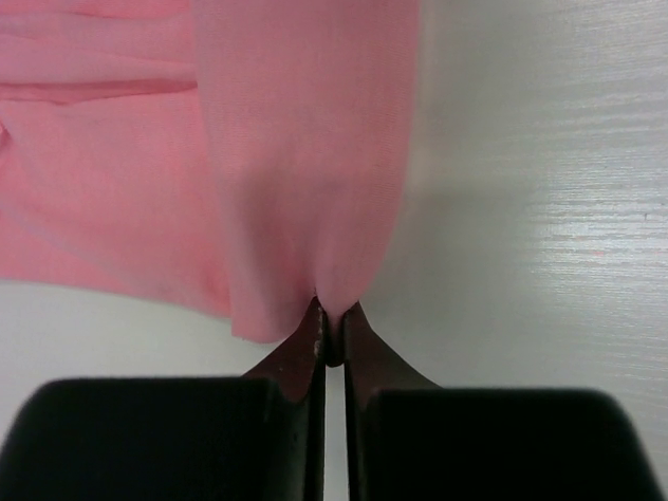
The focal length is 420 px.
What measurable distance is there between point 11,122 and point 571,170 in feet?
0.72

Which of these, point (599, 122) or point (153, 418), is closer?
point (153, 418)

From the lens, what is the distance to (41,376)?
24.7 centimetres

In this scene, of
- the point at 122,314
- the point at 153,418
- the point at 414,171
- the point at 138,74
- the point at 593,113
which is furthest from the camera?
the point at 122,314

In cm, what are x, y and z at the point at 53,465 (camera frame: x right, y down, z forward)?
(-2.1, 1.6, 3.0)

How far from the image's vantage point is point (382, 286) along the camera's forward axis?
150 millimetres

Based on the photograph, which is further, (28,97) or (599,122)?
(28,97)

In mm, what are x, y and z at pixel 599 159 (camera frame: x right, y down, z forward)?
(75, -26, 115)

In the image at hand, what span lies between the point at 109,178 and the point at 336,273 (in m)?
0.11

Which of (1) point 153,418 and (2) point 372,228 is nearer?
(1) point 153,418

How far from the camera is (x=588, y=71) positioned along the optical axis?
11.0cm

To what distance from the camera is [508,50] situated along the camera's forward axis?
11.6cm

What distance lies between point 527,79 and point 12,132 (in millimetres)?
207

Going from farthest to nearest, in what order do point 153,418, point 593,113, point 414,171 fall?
point 414,171 > point 593,113 > point 153,418

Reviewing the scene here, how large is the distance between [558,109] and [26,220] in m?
0.23

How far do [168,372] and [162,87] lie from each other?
0.13 m

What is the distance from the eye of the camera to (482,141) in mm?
125

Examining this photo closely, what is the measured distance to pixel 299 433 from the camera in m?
0.05

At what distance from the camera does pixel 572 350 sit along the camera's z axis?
13.1cm

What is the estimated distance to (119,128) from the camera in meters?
0.16

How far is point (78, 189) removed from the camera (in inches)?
7.12

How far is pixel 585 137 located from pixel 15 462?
13.5 centimetres

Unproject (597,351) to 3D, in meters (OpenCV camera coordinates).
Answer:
(0.083, 0.032, 0.128)
